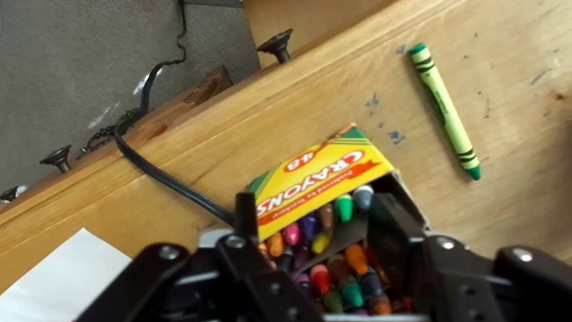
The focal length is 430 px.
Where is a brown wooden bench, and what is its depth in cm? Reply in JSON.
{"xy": [519, 84], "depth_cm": 24.5}
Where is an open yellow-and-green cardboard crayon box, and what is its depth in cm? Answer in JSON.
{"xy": [315, 181], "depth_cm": 21.0}
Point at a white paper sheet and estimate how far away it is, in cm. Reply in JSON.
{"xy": [39, 297], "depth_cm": 29.9}
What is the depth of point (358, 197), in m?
0.178
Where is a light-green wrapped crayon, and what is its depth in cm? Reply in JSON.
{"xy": [446, 112], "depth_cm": 24.6}
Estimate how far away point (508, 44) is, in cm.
23.9
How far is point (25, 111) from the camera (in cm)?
105.9
